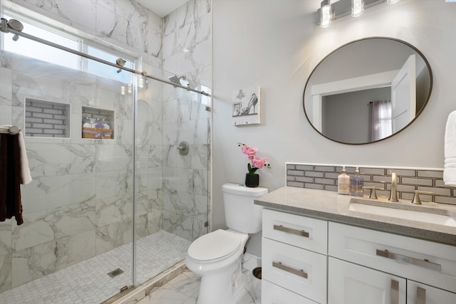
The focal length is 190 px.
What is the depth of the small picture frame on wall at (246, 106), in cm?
184.1
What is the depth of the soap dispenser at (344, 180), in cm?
131.2
